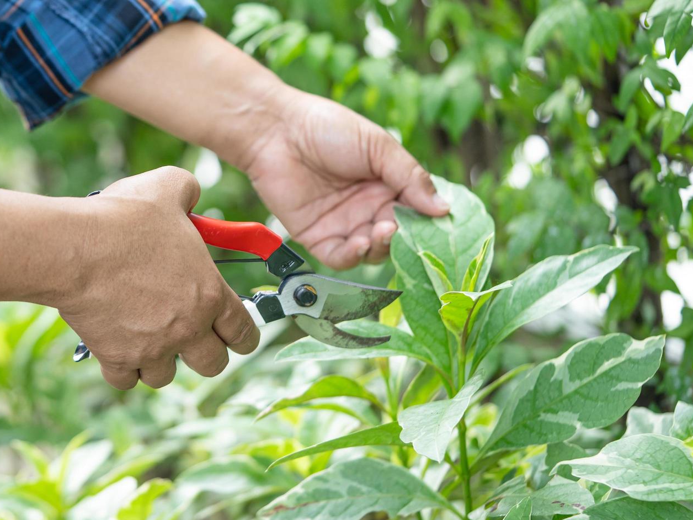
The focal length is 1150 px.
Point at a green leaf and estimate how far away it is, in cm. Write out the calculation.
Location: (350, 495)
Opposite edges: (258, 511), (431, 489)
Span in the image = √((431 - 258)² + (511 - 489)²) = 174 px
Physical span ≈ 9.7 cm
Depth = focal length · physical span / span in the image = 1150 · 9.7 / 174 = 64.1 cm
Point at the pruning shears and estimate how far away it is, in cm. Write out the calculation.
Location: (293, 287)
Opposite edges: (91, 194), (388, 335)
Span in the image = √((388 - 91)² + (335 - 194)²) = 329 px
Physical span ≈ 18.9 cm
Depth = focal length · physical span / span in the image = 1150 · 18.9 / 329 = 66.1 cm
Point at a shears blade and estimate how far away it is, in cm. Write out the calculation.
Location: (332, 306)
Opposite edges: (277, 293), (389, 337)
Span in the image = √((389 - 277)² + (337 - 293)²) = 120 px
Physical span ≈ 6.9 cm
Depth = focal length · physical span / span in the image = 1150 · 6.9 / 120 = 66.1 cm
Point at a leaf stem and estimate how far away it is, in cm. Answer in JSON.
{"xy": [464, 431], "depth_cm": 63.6}
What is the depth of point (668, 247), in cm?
73.9
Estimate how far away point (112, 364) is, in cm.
62.5
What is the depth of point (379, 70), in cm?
84.3
